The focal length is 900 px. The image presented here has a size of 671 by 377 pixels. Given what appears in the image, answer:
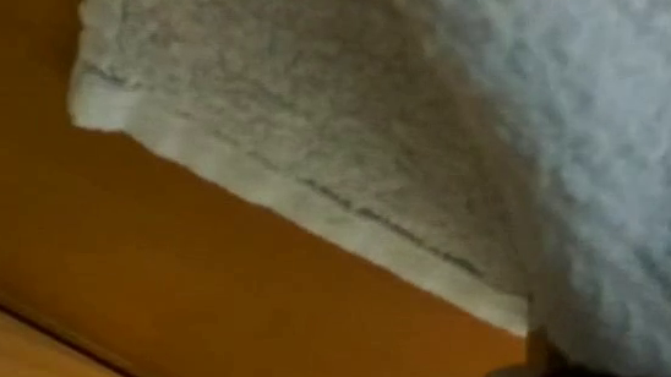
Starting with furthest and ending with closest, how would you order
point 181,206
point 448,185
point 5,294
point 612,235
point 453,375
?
1. point 5,294
2. point 453,375
3. point 181,206
4. point 448,185
5. point 612,235

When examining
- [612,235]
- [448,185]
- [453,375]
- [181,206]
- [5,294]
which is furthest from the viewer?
[5,294]

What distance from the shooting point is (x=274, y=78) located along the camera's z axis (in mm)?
147

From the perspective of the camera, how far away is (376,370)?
0.218m

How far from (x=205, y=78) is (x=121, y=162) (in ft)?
0.120

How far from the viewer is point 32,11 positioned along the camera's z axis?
152 mm

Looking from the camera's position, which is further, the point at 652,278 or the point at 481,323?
the point at 481,323

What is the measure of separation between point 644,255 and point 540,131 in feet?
0.080

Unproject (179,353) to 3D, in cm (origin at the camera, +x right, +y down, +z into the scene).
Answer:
(-4.1, 4.4, 24.3)

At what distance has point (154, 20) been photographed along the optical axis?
0.146 meters

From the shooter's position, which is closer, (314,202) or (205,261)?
(314,202)

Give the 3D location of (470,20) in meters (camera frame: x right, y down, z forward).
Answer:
(0.018, -0.022, 0.115)

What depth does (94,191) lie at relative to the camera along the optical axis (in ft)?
0.628

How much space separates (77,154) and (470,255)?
0.079 meters

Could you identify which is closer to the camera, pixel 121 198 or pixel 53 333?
pixel 121 198

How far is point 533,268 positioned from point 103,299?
131 mm

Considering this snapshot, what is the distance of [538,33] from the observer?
0.376 ft

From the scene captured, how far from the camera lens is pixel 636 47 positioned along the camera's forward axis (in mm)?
115

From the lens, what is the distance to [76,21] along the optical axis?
151mm

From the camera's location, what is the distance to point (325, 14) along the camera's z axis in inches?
5.30

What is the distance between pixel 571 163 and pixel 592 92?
0.010m

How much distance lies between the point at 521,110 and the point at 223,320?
0.396ft

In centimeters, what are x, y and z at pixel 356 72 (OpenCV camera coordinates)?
(0.4, -1.8, 14.1)
